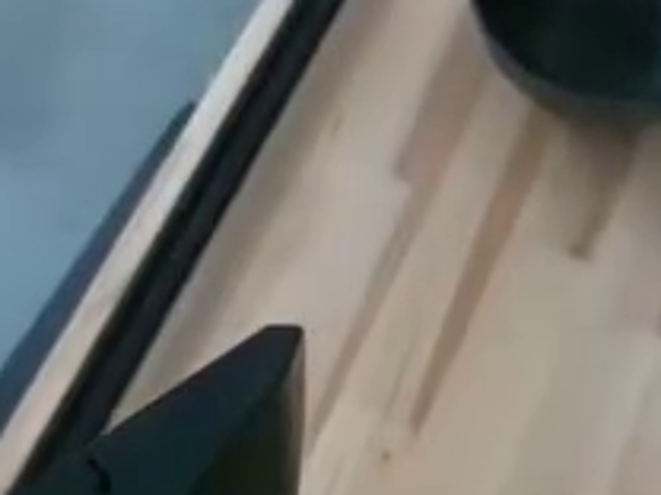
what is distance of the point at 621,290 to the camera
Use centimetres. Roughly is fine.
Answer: 51 cm.
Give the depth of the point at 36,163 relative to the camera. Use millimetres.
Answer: Maybe 1578 mm.
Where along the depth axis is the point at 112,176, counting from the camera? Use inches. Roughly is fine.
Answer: Roughly 61 in from the viewpoint.
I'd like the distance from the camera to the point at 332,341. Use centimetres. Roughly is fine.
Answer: Approximately 52 cm.
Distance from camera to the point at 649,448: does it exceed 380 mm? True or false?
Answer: true
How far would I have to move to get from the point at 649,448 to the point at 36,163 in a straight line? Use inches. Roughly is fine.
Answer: Roughly 50 in in a straight line.
